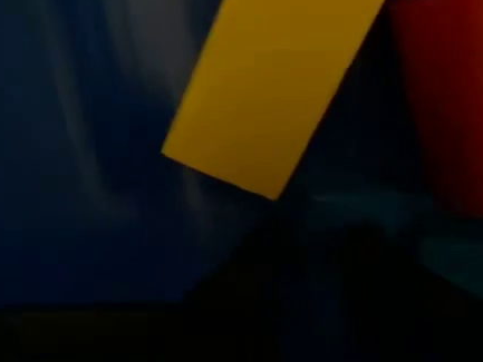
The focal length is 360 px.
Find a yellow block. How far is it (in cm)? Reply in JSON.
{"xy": [300, 7], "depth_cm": 6.7}
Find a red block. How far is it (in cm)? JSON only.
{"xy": [459, 16], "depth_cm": 7.1}
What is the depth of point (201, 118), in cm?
7.2
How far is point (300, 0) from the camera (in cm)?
6.6
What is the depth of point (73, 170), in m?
0.095
